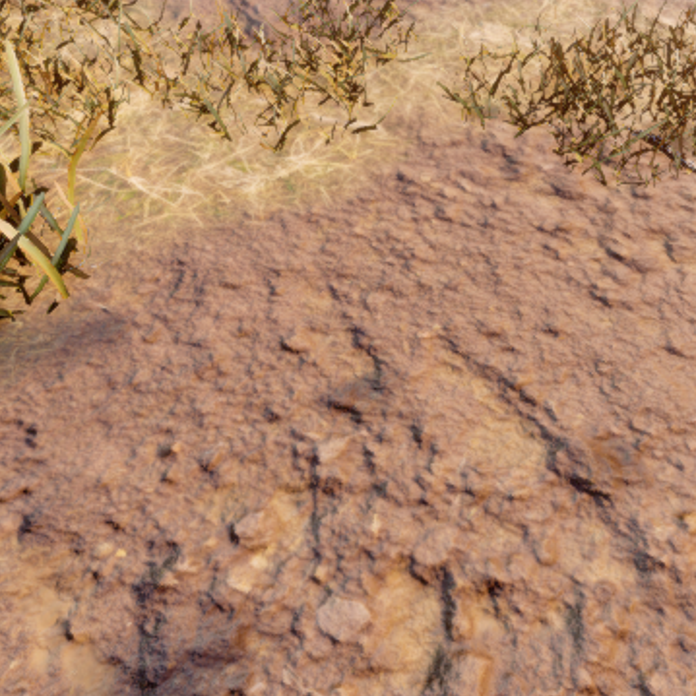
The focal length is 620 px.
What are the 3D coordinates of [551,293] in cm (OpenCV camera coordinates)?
(131, -35, 382)

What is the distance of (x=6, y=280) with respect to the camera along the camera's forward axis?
4241mm

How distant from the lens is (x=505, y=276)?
12.9ft

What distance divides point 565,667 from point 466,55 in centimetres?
514

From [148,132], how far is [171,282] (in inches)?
69.7

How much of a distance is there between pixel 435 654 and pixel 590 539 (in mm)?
878

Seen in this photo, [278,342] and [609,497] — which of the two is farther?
[278,342]

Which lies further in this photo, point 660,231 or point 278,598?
point 660,231

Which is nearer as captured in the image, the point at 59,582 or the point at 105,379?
the point at 59,582

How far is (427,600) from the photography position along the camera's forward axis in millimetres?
2648

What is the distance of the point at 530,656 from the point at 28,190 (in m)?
4.51

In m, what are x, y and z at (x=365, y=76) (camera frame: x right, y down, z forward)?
(0.19, -2.40, 5.56)

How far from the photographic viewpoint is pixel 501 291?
12.7 feet

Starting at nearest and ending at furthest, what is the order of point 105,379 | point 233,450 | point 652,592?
point 652,592 → point 233,450 → point 105,379

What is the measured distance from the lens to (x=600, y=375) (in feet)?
11.0

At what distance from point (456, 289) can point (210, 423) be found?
1.68m

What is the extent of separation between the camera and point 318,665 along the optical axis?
8.30 feet

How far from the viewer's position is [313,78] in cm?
558

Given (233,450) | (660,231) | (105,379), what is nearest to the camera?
(233,450)

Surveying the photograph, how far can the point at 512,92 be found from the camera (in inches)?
200

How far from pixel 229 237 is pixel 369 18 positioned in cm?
308

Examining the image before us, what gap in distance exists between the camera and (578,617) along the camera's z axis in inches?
99.3

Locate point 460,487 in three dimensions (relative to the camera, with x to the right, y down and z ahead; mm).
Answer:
(566, 685, 2984)
